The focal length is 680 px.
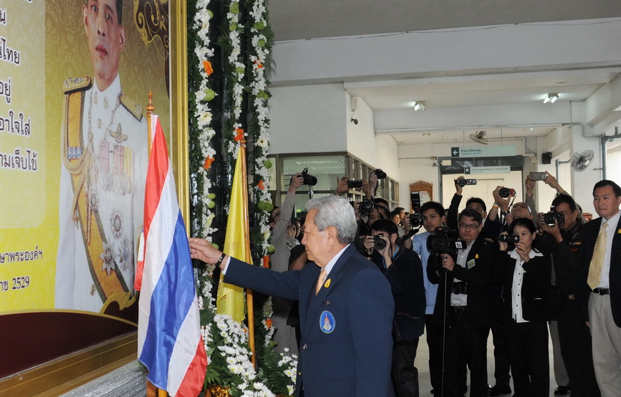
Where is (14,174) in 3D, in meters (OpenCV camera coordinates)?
(-0.99, -0.08, 2.24)

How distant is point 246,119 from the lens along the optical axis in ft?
14.2

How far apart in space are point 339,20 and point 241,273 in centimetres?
531

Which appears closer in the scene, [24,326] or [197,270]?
[24,326]

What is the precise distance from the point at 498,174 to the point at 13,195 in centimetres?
1911

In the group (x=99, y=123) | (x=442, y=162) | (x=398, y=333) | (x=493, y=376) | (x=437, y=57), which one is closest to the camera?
(x=99, y=123)

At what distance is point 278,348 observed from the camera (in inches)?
216

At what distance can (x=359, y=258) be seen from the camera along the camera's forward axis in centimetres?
258

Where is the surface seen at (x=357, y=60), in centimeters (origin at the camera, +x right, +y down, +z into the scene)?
(57, -168, 833)

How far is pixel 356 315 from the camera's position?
7.98ft

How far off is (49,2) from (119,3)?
0.56 meters

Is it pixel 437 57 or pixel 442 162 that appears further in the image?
pixel 442 162

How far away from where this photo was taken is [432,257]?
5127 mm

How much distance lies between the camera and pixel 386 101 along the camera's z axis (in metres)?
12.3

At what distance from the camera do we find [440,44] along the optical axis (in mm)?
8172

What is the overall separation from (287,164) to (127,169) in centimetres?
694

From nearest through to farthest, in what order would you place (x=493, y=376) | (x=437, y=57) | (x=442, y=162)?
(x=493, y=376), (x=437, y=57), (x=442, y=162)

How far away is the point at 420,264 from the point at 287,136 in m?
5.48

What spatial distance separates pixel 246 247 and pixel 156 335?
1.21 m

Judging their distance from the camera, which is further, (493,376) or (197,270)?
(493,376)

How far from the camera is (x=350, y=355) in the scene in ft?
8.14

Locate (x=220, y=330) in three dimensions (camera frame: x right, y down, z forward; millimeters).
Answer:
(-425, 625, 3158)

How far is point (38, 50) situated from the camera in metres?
2.41
